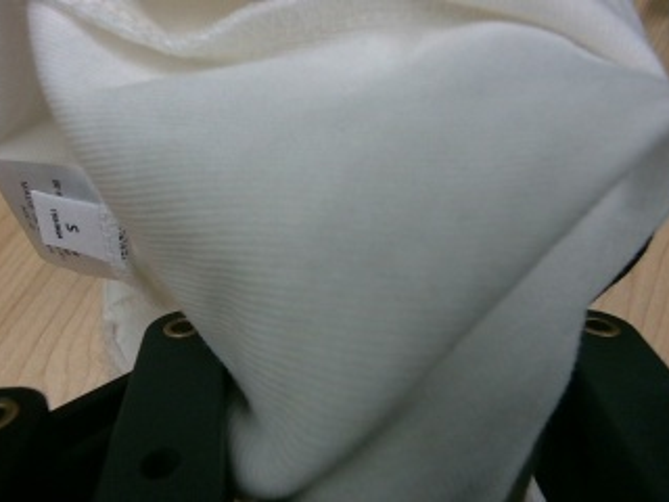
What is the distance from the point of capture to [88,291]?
0.165 m

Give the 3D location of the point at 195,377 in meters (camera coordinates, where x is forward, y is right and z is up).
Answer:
(0.068, -0.021, -0.019)

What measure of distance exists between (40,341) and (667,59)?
0.976ft

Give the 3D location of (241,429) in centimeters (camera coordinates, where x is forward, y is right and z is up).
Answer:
(6.3, -1.3, -2.5)

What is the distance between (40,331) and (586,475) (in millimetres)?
170

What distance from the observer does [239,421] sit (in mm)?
64

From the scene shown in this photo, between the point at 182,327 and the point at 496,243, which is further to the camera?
the point at 182,327

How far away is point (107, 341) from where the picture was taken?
0.157m

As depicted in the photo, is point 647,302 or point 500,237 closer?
point 500,237

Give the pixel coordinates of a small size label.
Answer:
(63,224)

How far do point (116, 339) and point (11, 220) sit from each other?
0.071 meters

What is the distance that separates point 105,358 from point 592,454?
0.149 m

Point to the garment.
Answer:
(387, 241)

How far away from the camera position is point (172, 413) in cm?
6.1

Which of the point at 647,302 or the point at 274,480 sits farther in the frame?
the point at 647,302

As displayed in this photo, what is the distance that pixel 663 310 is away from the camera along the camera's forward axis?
167 millimetres

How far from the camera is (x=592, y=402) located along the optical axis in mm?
62

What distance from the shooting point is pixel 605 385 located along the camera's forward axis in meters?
0.064

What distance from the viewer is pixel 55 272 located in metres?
0.168
